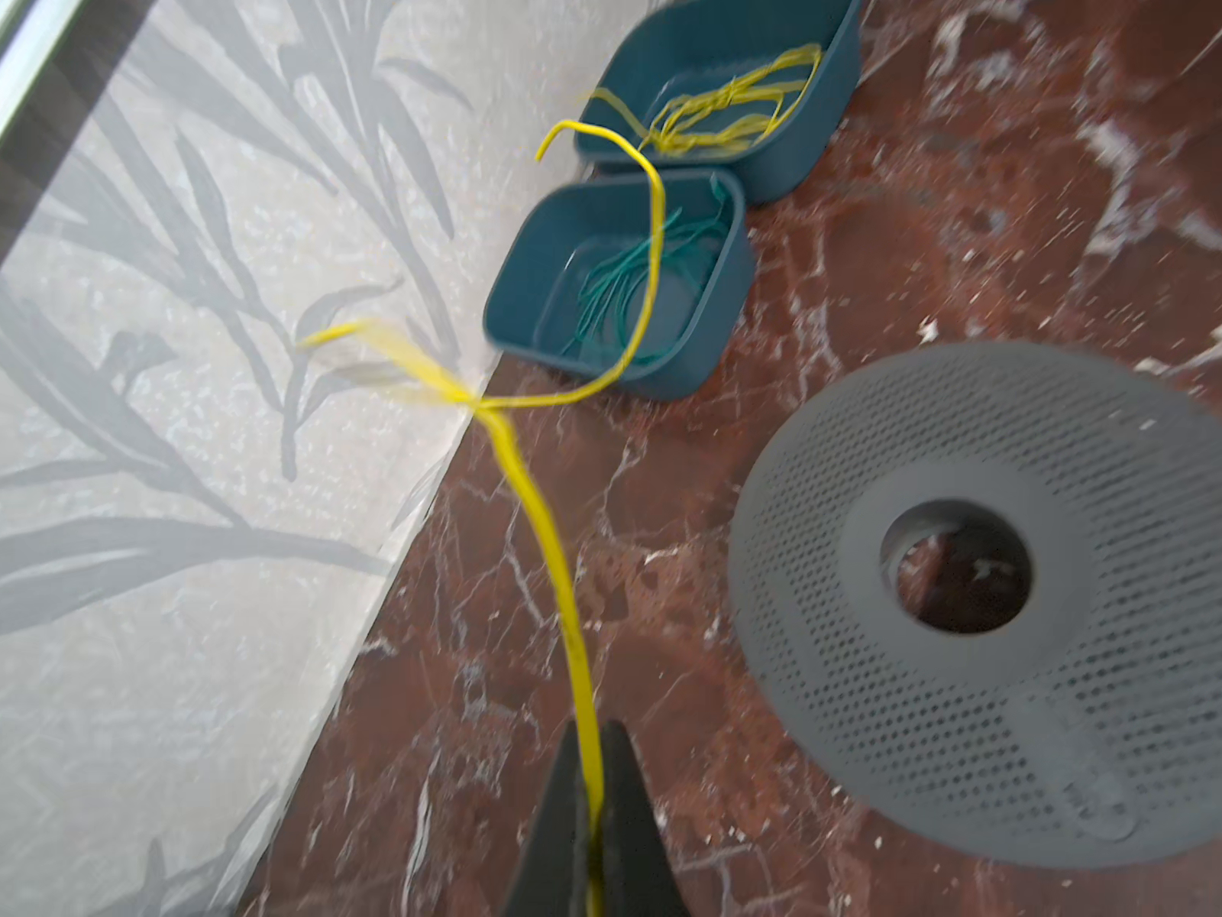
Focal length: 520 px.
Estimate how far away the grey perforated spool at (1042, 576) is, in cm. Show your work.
True size: about 18.9 cm
Endpoints: (931, 837), (1130, 372)
Size in the image = sqrt((1130 - 931)^2 + (837 - 372)^2) = 506 px
Depth = focal length * true size / size in the image = 520 * 18.9 / 506 = 19.4 cm
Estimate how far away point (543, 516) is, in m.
0.446
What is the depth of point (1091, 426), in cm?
20.9
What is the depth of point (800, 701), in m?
0.238
